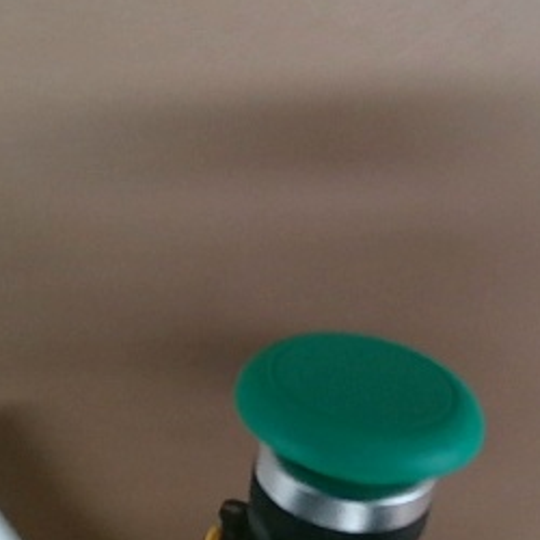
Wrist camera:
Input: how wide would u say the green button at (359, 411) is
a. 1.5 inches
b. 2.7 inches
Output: a. 1.5 inches
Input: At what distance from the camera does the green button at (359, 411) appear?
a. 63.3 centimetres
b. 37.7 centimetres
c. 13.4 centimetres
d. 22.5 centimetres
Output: c. 13.4 centimetres
